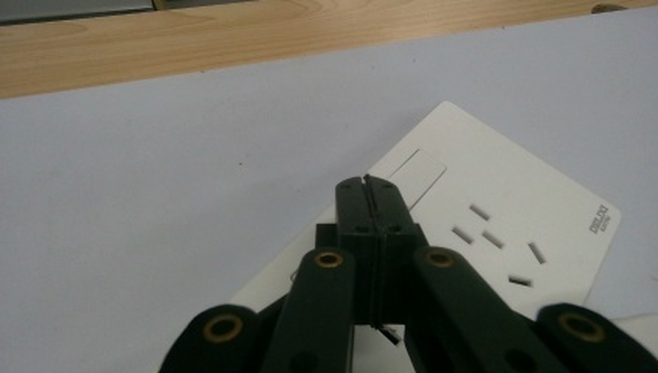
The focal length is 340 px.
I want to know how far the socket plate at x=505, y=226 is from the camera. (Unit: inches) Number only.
4.8

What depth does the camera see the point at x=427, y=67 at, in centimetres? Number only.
20.5

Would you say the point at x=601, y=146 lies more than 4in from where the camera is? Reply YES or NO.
YES.

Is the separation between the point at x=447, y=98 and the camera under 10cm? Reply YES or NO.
NO.

